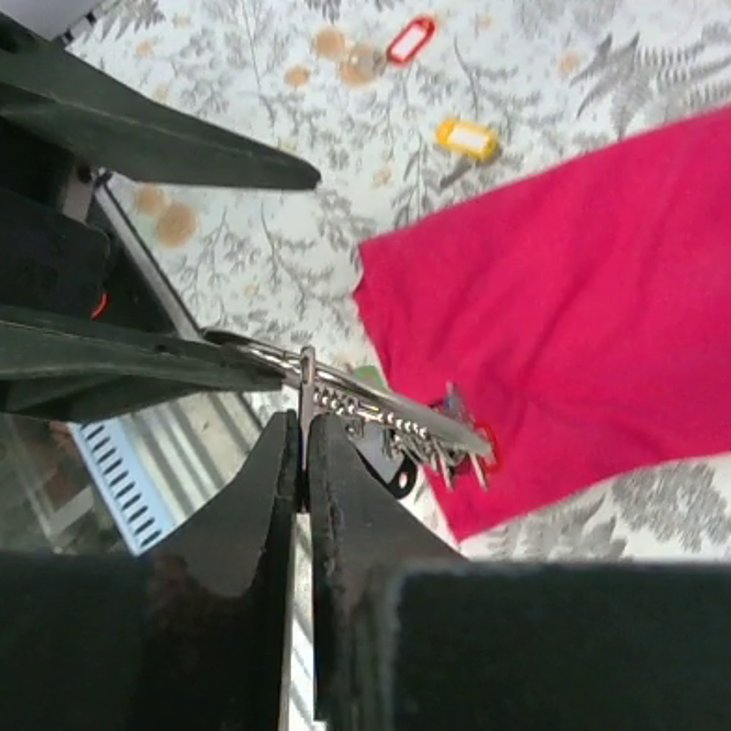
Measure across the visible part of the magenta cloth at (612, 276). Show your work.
True size: about 21.0 cm
Edges: (572, 161), (675, 456)
Size in pixels = sqrt((675 - 572)^2 + (456 - 161)^2) = 312 px
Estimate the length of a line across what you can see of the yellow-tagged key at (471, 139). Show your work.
True size: about 4.9 cm
Edges: (437, 128), (497, 148)
Size in pixels = sqrt((497 - 437)^2 + (148 - 128)^2) = 63 px
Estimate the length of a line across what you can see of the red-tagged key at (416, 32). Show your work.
True size: about 5.1 cm
Edges: (391, 62), (432, 16)
Size in pixels = sqrt((432 - 391)^2 + (62 - 16)^2) = 62 px
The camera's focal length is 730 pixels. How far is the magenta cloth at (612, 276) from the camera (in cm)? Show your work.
Distance = focal length * true size / size in pixels = 730 * 21.0 / 312 = 49.1 cm
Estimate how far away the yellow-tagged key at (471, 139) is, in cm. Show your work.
Distance = focal length * true size / size in pixels = 730 * 4.9 / 63 = 56.8 cm
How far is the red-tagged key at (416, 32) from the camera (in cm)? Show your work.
Distance = focal length * true size / size in pixels = 730 * 5.1 / 62 = 60.0 cm
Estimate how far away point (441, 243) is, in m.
0.509
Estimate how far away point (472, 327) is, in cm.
48.5
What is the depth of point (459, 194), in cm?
53.9
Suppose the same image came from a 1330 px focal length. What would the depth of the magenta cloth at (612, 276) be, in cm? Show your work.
Distance = focal length * true size / size in pixels = 1330 * 21.0 / 312 = 89.5 cm
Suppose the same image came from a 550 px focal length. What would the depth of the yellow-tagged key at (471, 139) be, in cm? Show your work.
Distance = focal length * true size / size in pixels = 550 * 4.9 / 63 = 42.8 cm
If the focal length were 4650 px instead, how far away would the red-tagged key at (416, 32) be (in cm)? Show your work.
Distance = focal length * true size / size in pixels = 4650 * 5.1 / 62 = 382.5 cm
